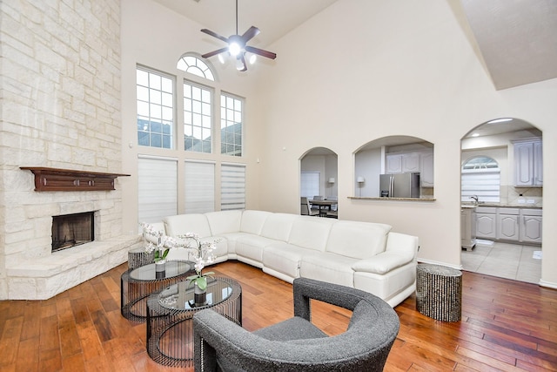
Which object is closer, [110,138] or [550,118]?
[550,118]

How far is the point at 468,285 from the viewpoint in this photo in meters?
3.40

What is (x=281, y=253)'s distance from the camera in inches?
141

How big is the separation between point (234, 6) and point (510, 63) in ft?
16.6

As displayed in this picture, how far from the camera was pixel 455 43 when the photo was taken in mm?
3916

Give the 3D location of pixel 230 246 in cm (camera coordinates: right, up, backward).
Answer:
(-84, -106, -445)

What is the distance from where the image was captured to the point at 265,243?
4.07m

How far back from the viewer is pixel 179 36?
5.79 m

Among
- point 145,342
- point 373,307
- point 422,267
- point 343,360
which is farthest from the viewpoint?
point 422,267

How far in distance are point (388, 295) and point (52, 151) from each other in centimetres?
463

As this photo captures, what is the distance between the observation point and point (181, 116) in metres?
5.82

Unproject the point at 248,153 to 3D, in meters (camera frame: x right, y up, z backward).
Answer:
(-0.84, 0.90, -7.19)

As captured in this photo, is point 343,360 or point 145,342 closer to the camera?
point 343,360

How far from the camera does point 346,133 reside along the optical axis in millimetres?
5312

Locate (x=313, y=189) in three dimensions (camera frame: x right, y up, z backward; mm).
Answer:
(1429, -141, -10367)

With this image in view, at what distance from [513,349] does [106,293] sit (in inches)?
163

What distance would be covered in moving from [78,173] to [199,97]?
3.36 metres

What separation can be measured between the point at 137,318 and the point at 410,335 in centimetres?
258

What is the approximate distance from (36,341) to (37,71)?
127 inches

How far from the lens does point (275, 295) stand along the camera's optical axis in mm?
3102

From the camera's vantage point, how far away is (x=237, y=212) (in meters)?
5.31

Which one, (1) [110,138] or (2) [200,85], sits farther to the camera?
(2) [200,85]

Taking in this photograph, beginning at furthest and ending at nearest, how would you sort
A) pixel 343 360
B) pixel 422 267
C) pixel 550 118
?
pixel 550 118
pixel 422 267
pixel 343 360
